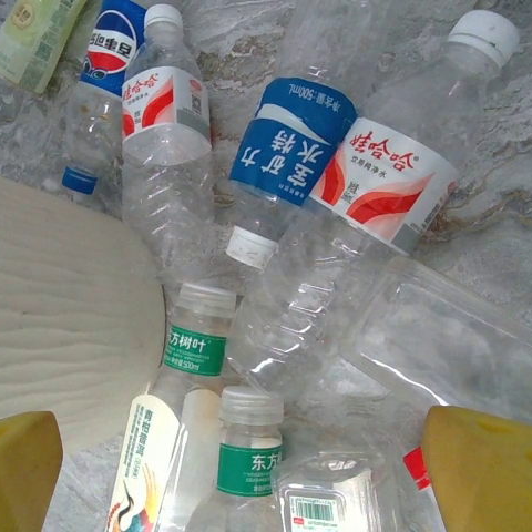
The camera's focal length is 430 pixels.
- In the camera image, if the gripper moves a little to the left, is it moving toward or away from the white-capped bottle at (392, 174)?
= away from
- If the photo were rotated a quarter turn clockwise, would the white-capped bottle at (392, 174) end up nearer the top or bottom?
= bottom
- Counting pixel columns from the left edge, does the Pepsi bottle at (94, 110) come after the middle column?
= no
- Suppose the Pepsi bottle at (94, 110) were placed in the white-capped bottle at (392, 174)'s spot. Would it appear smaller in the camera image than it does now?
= no
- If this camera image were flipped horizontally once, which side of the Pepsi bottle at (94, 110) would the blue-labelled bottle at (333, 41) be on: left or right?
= left
